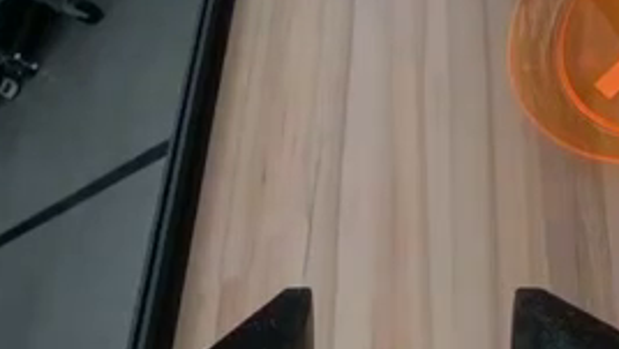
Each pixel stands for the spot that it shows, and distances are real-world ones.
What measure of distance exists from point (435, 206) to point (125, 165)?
8.480 feet

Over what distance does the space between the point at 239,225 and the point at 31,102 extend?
3.845m

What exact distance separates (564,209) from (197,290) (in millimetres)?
244

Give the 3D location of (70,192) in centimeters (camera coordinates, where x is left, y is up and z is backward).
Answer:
(96.2, -7.7, -309.7)

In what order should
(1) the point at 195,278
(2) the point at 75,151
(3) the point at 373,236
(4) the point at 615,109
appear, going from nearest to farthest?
(4) the point at 615,109, (3) the point at 373,236, (1) the point at 195,278, (2) the point at 75,151

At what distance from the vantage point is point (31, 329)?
278.6 centimetres

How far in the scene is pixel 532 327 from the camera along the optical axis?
9.5cm

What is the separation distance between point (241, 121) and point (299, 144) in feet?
0.246

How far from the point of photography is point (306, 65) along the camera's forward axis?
1.604 feet

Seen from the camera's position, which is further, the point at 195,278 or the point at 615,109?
the point at 195,278

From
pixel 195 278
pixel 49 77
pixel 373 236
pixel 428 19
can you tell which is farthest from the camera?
pixel 49 77

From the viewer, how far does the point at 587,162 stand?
301 mm

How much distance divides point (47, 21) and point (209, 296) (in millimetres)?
4354

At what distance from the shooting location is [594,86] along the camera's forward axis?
31.6 centimetres

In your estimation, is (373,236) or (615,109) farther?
(373,236)

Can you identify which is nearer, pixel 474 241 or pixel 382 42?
pixel 474 241

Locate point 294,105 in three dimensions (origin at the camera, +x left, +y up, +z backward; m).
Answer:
(0.009, 0.044, -0.478)

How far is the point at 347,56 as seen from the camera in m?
0.461

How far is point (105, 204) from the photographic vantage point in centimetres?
281.7

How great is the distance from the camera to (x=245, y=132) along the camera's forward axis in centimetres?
50.4

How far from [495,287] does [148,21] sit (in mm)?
3205

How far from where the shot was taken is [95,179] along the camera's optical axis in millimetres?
2965

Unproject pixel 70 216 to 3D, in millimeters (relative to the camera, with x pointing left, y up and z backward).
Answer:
(931, -164, -2992)
